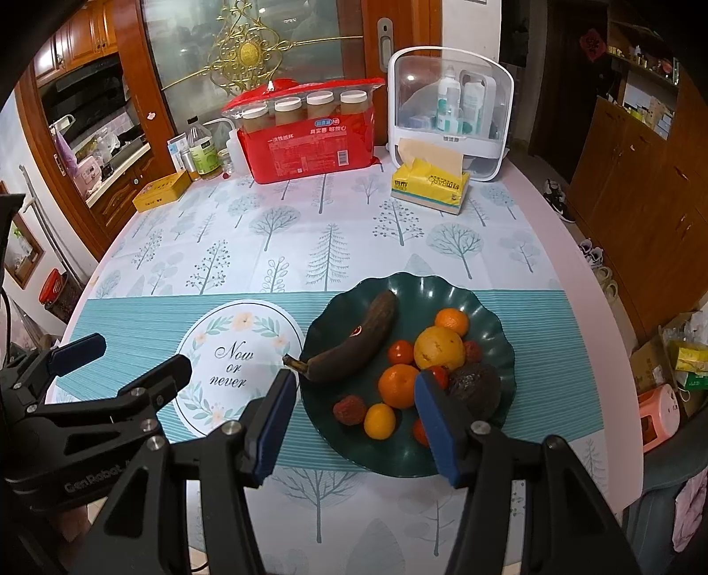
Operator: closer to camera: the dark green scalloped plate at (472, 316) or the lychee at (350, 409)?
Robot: The lychee
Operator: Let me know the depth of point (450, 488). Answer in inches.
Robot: Approx. 8.6 in
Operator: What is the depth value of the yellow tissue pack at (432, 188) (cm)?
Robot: Approx. 43.7 cm
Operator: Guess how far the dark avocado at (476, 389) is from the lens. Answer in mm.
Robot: Approx. 224 mm
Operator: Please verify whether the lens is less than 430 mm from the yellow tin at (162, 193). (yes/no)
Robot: No
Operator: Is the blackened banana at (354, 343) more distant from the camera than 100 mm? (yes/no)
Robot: Yes
